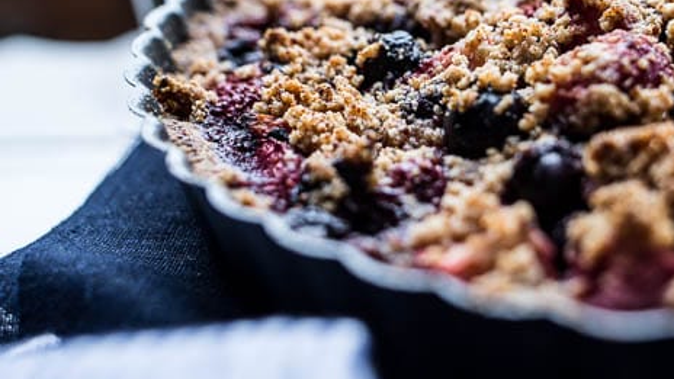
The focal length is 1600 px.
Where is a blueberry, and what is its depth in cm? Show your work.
Position in the image: (549, 185)
Edge pixels: (543, 144), (558, 246)
Size in the image = √((558 − 543)² + (246 − 144)²) = 103 px
Actual size ≈ 1.6 cm
Depth = focal length × actual size / size in the image = 1600 × 1.6 / 103 = 24.9 cm
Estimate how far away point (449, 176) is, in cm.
26.5
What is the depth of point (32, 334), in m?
0.27
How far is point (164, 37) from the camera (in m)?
0.32
